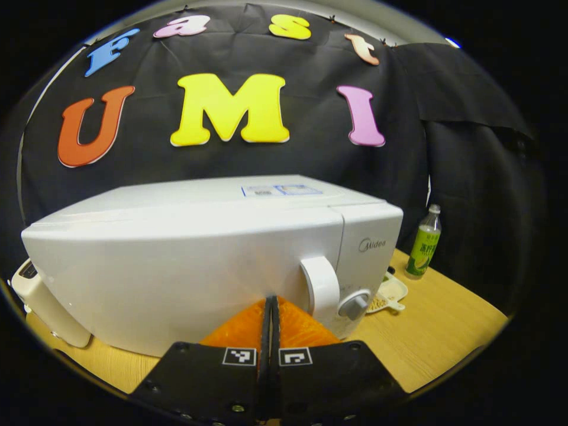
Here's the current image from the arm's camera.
Where along the depth axis is the spot at pixel [246, 135], counting from the camera? [cm] No need to be exact. Write numbers in words.
Fifty-one centimetres.
What distance is there between the spot at pixel [246, 135] and the spot at pixel [152, 167]? [cm] No need to be exact. Write numbers in words.
Twenty-nine centimetres.
Say which is more distant from the camera: the spot at pixel [338, 136] or the spot at pixel [152, 167].
The spot at pixel [338, 136].
What's the distance to the spot at pixel [257, 154] from the camera position? [cm] No need to be exact. Write numbers in words.
Fifty-four centimetres.
